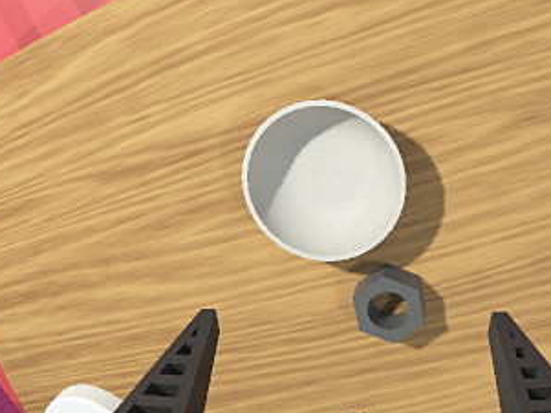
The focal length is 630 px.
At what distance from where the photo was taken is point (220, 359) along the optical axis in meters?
0.419

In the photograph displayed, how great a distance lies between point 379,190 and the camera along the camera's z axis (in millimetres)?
346

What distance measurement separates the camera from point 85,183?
0.407 metres

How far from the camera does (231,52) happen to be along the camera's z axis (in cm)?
35.3

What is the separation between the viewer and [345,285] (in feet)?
1.239

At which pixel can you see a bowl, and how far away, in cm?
(324,180), 35.7 cm

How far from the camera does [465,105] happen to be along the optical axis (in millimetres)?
326

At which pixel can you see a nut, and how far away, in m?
[387,320], 0.367 m

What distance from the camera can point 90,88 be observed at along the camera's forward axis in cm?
38.5
